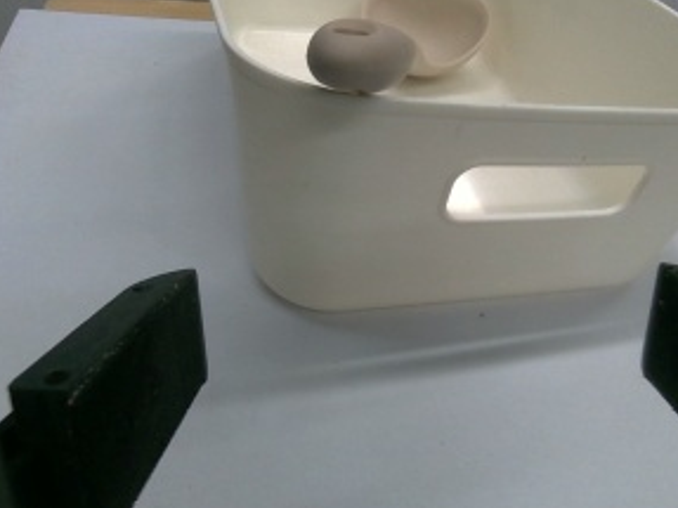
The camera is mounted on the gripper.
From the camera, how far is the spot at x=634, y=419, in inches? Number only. 7.0
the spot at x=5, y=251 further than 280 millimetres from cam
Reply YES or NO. NO.
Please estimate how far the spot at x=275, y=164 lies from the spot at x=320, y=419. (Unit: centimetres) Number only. 8.3
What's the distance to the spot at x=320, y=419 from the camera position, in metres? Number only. 0.169
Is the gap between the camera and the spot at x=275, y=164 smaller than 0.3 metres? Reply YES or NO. YES.
